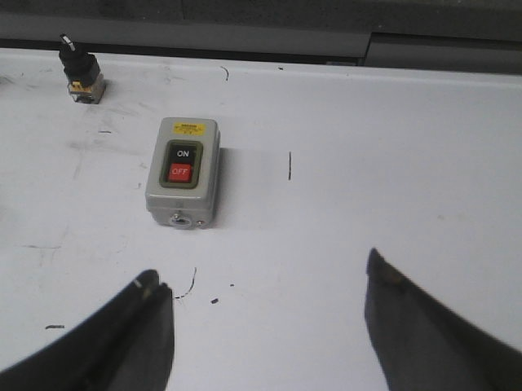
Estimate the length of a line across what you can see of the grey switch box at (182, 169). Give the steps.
Physical size ≈ 10.6 cm
Endpoints: (177, 228), (187, 118)
Apparent size = √((187 - 177)² + (228 - 118)²) = 110 px
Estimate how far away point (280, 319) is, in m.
0.337
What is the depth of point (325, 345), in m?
0.326
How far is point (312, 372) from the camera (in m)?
0.315
